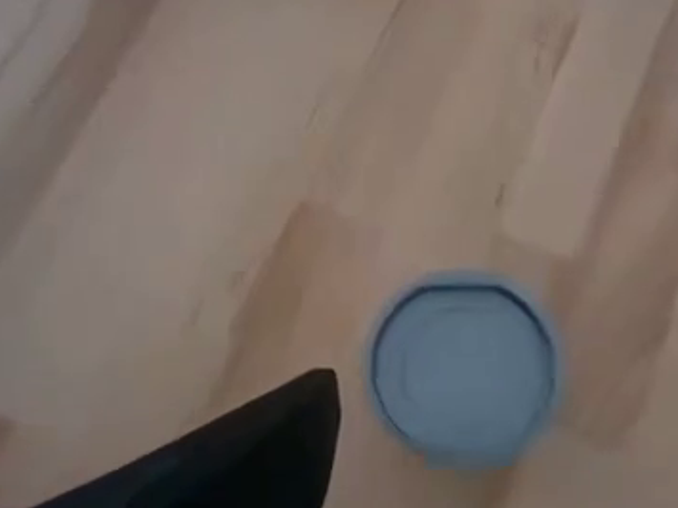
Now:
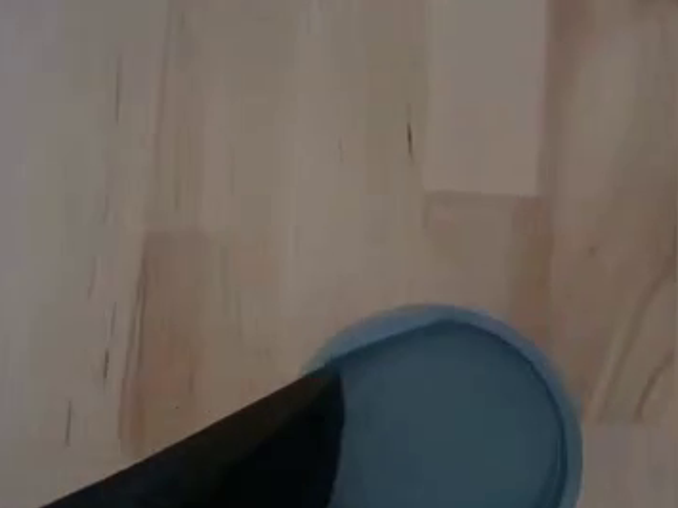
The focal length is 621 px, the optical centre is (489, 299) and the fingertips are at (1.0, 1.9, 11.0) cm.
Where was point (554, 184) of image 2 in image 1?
[589, 255]
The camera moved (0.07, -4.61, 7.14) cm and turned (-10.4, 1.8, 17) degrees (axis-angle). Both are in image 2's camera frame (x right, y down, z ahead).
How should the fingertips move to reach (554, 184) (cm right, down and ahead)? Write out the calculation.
In image 1: (589, 255)
Lens distortion: small
Without the rotation = (589, 255) rotated by (10.4, -1.8, -17) degrees = (538, 115)
Disparity in y = 115 - 184 = -69 px
Pixels from centre = 115 - 299 = -184 px
Depth = (focal length * move down - pixels from centre * move ahead) / disparity = (621 * (-4.61) - (-184) * 7.14) / (-69) = (-2862.81 - (-1313.76)) / (-69) = -1549.05 / (-69) = 22.4 cm
Right of the camera = (x - centre x) * depth / focal length = (554 - 489) * 22.4 / 621 = 2.3 cm
Down from the camera = (y - centre y) * depth / focal length = (184 - 299) * 22.4 / 621 = -4.1 cm
From the fingertips = (right, down, depth) - fingertips = (2.3, -4.1, 22.4) - (1.0, 1.9, 11.0) = (1.3, -6.0, 11.4) cm
Between the fingers? no
